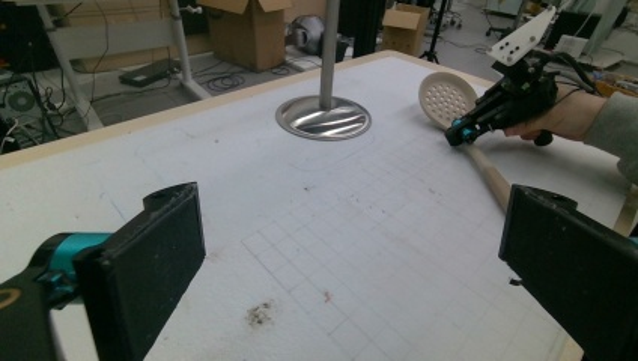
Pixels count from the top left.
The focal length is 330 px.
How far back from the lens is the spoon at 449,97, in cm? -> Depth: 50.8 cm.
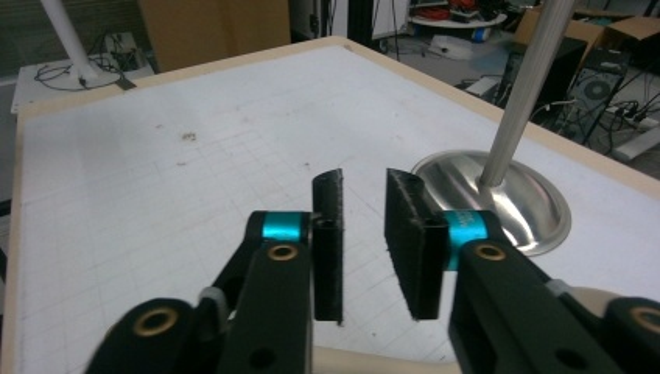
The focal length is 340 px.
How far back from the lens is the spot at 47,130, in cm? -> Depth: 42.1 cm.
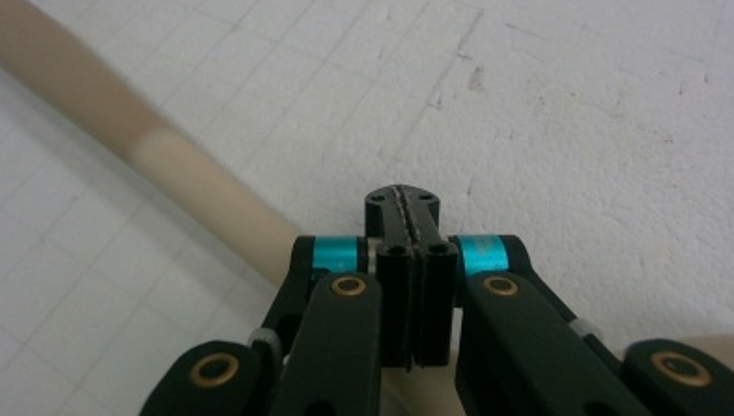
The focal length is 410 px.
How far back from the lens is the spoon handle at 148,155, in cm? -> Depth: 12.0 cm.
